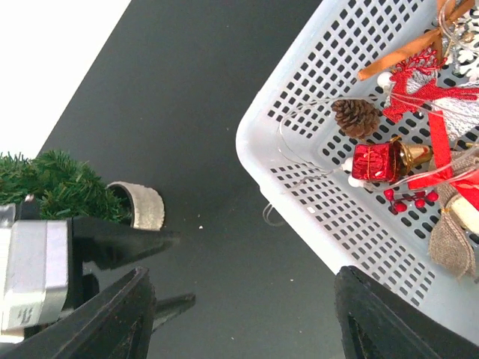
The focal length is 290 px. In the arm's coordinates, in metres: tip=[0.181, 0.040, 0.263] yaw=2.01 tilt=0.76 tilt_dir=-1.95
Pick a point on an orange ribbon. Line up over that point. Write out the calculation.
Orange ribbon: pixel (432, 37)
Going straight down, the gripper lands at: (369, 229)
Gap right in the image ~ 0.058 m
Gap up in the image ~ 0.175 m
Image right, in the arm's axes = (cos(yaw), sin(yaw)) = (cos(2.01), sin(2.01)) = (-0.425, 0.905)
Image up, in the arm's axes = (-sin(yaw), cos(yaw)) = (-0.905, -0.425)
Move = gap right * image right + gap up * image up = 0.058 * (-0.425, 0.905) + 0.175 * (-0.905, -0.425) = (-0.183, -0.022) m
Target = tip + move = (0.181, 0.040) + (-0.183, -0.022) = (-0.002, 0.018) m
Distance to move = sqrt((-0.183)**2 + (-0.022)**2) = 0.184 m
Lined up before moving (within 0.02 m)? 0.184 >= 0.02, so no
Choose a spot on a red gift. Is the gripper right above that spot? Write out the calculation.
Red gift: pixel (376, 162)
Going straight down, the gripper lands at: (369, 229)
Gap right in the image ~ 0.008 m
Gap up in the image ~ 0.062 m
Image right, in the arm's axes = (cos(yaw), sin(yaw)) = (cos(2.01), sin(2.01)) = (-0.425, 0.905)
Image up, in the arm's axes = (-sin(yaw), cos(yaw)) = (-0.905, -0.425)
Move = gap right * image right + gap up * image up = 0.008 * (-0.425, 0.905) + 0.062 * (-0.905, -0.425) = (-0.060, -0.019) m
Target = tip + move = (0.181, 0.040) + (-0.060, -0.019) = (0.121, 0.021) m
Distance to move = sqrt((-0.060)**2 + (-0.019)**2) = 0.063 m
Lined up (within 0.02 m)? 0.063 >= 0.02, so no
